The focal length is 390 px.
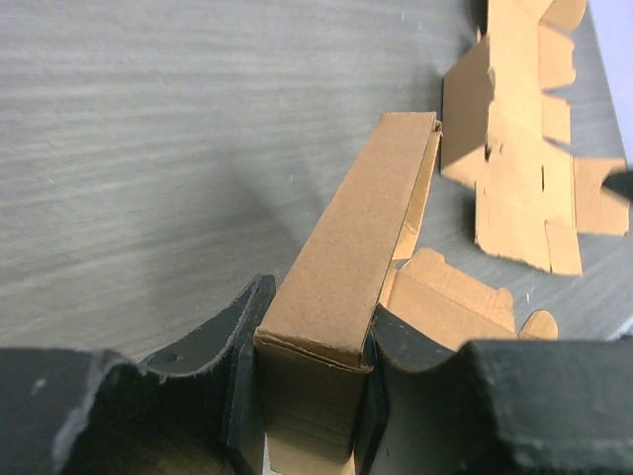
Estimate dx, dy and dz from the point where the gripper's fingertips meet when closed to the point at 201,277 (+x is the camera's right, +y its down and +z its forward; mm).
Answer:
(-61, 3, 65)

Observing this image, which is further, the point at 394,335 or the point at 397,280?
the point at 397,280

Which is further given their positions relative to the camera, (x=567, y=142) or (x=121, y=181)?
(x=567, y=142)

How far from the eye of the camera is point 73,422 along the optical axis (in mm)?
30

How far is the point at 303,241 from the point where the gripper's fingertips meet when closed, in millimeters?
105

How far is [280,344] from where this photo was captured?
0.280ft

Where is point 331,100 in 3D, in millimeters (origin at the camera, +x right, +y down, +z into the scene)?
(10, -101, 282)

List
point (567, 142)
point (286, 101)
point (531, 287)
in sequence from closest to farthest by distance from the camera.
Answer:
point (286, 101)
point (531, 287)
point (567, 142)

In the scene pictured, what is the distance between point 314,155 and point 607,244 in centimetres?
45.6

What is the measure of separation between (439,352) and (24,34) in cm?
23.0

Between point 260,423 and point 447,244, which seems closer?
point 260,423

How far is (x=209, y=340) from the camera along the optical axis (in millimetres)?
86

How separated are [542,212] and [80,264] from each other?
1.416ft

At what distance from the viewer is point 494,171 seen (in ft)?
1.240

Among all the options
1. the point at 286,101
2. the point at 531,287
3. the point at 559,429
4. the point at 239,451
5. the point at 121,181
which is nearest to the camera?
the point at 559,429

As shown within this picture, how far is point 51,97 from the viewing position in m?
0.186

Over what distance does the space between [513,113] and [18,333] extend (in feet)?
1.503

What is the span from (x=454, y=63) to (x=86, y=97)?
12.62 inches

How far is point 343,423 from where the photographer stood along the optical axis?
0.094 meters

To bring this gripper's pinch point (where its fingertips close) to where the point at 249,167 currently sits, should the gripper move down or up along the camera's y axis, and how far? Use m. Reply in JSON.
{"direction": "up", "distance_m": 0.062}

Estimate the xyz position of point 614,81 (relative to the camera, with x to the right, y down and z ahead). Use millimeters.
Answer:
(456, -242, 589)

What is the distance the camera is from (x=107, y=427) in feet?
0.103

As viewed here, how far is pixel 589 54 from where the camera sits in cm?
56.3

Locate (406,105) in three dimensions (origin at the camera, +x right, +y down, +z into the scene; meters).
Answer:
(0.075, -0.113, 0.326)

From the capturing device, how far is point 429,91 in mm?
345

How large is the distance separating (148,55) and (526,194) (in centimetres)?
37.2

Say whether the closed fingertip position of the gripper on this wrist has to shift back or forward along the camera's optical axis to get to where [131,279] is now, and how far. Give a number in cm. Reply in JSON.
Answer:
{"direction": "forward", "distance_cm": 4.5}
